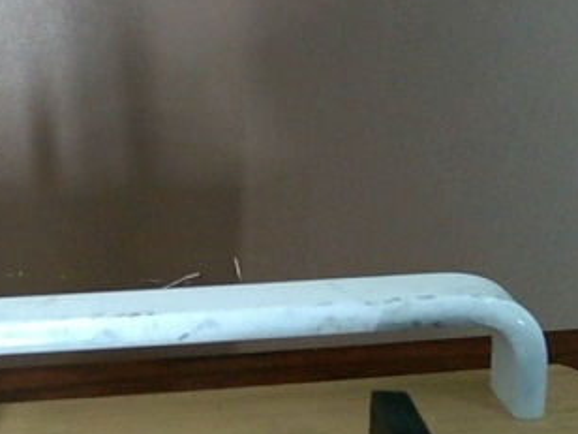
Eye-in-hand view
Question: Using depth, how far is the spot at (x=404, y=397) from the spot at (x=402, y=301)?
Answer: 0.021 m

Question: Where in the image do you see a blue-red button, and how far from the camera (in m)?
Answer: Not in this picture

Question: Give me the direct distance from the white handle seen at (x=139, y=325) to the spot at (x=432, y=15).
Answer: 0.188 m

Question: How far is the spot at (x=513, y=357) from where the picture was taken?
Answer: 0.170 m

